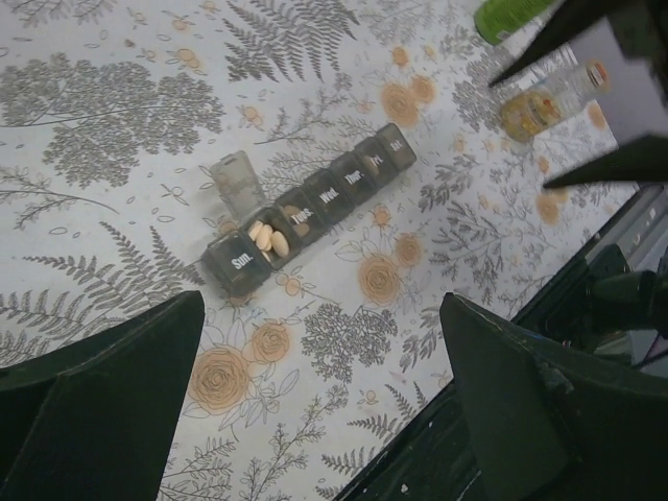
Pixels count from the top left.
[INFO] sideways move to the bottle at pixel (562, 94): Right 23.8 cm
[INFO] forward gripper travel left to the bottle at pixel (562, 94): 30.6 cm
